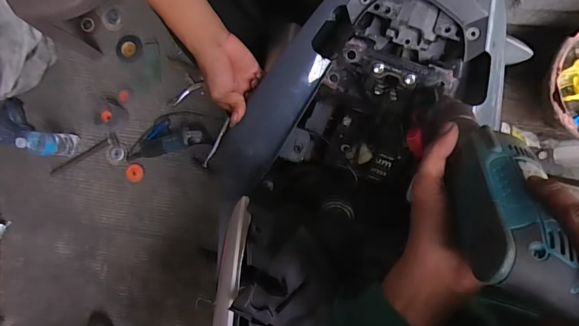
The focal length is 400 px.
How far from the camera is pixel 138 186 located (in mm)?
1473

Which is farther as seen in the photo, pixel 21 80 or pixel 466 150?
pixel 21 80

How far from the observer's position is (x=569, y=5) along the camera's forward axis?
110.6 centimetres

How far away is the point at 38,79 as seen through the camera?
1.475 meters

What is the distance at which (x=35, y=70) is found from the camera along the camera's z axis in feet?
4.832

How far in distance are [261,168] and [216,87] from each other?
0.135 meters

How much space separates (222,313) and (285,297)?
0.164 m

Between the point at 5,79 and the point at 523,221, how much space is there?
173.3cm

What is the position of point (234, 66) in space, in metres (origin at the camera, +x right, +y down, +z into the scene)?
(-0.076, -0.135, 0.553)

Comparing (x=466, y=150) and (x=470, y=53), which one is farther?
(x=470, y=53)

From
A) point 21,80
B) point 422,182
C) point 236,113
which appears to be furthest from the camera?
point 21,80

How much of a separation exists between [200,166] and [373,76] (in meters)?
0.986

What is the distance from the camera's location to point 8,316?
61.07 inches

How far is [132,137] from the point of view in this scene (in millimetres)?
1475

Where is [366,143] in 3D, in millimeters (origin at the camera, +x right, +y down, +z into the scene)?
(110, -27, 565)

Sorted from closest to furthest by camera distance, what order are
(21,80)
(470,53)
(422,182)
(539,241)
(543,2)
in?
(539,241)
(422,182)
(470,53)
(543,2)
(21,80)

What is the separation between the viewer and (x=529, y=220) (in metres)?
0.285

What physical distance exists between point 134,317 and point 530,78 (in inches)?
62.34

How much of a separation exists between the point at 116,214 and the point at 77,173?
0.219 meters

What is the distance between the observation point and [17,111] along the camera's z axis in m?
1.504

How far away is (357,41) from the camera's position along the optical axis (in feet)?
1.733

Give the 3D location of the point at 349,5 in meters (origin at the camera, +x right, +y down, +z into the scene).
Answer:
(0.075, -0.198, 0.503)
